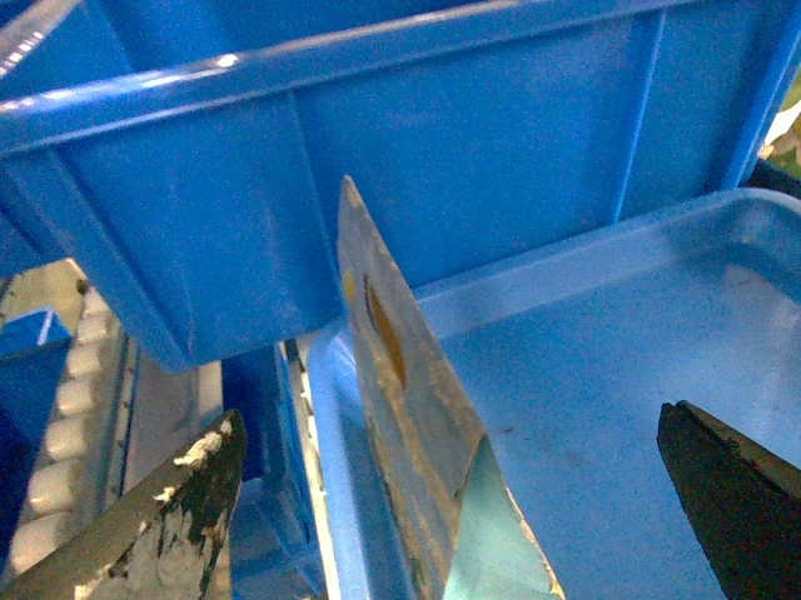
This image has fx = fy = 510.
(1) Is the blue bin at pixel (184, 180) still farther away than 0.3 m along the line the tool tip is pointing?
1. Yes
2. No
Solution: 2
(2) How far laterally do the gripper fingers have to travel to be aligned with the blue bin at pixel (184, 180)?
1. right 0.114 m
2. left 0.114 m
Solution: 2
